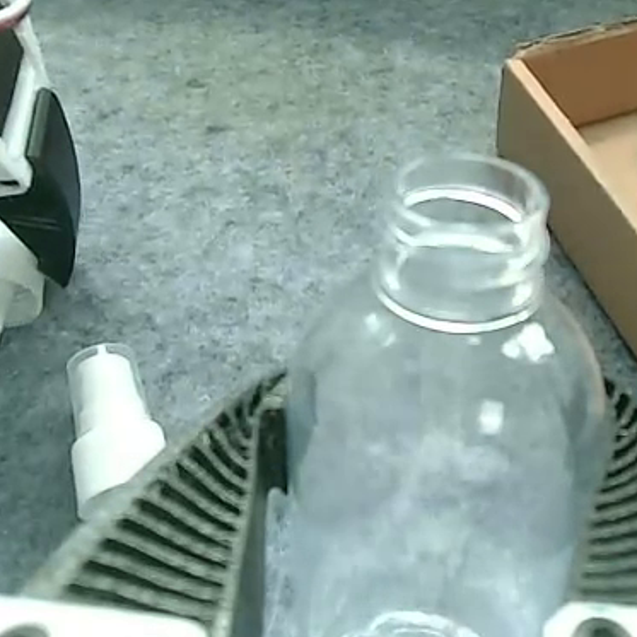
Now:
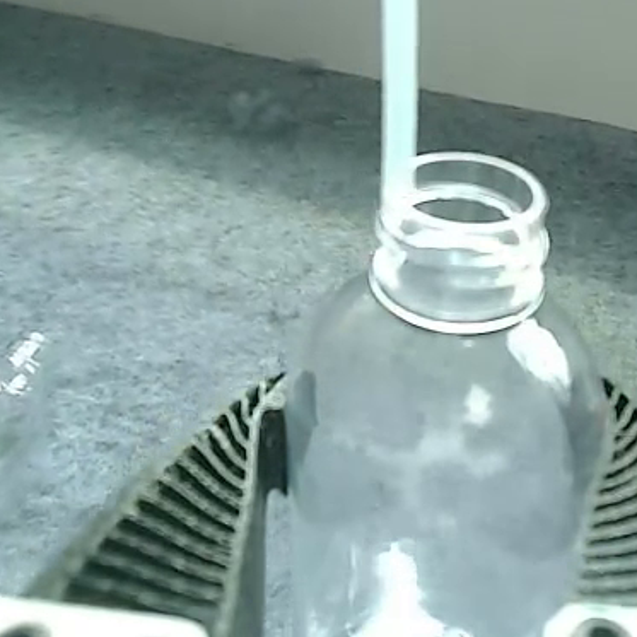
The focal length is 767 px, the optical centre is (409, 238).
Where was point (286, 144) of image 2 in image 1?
out of view
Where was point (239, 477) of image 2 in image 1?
on the gripper
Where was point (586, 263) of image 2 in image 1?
[286, 13]
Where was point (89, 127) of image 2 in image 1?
out of view
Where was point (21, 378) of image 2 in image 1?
out of view
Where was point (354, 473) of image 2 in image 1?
moved
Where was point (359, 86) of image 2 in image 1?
out of view
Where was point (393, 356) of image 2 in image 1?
moved
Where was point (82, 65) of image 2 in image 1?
out of view
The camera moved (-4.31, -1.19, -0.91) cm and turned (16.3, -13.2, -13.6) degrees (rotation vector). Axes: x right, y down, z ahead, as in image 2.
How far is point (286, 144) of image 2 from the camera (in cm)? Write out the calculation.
In image 1: out of view, so can't triangulate
Estimated depth ≈ 42.7 cm
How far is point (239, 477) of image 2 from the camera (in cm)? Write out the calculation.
In image 1: it moves with the camera, so can't triangulate
Estimated depth ≈ 10.5 cm
